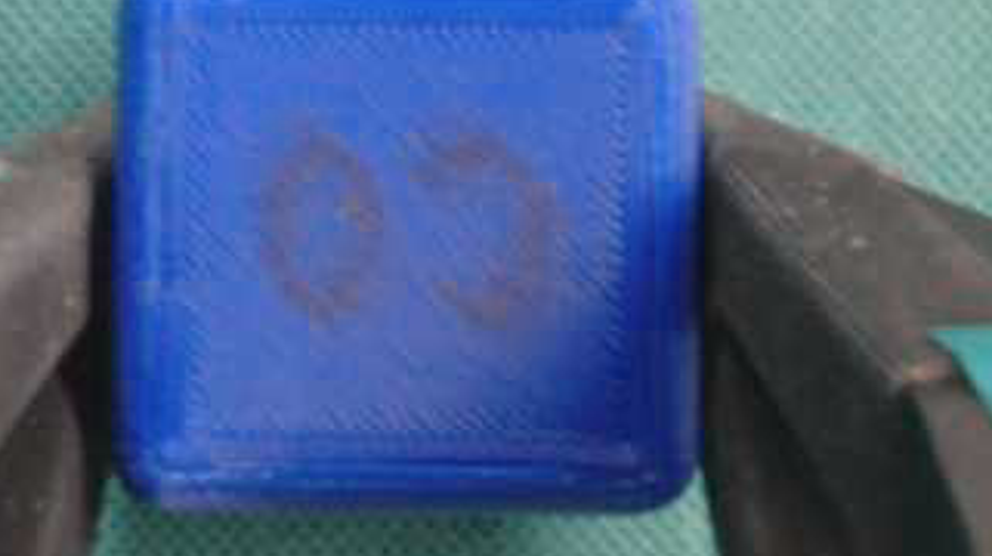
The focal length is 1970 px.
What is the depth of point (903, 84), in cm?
17.2
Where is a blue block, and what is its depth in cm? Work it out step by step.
Location: (409, 227)
Endpoints: (116, 229), (696, 233)
Size in pixels = √((696 − 116)² + (233 − 229)²) = 580 px
Physical size ≈ 3.9 cm
Distance from the camera = focal length × physical size ÷ size in pixels = 1970 × 3.9 ÷ 580 = 13.2 cm
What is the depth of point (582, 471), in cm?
13.1
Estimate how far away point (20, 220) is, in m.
0.13
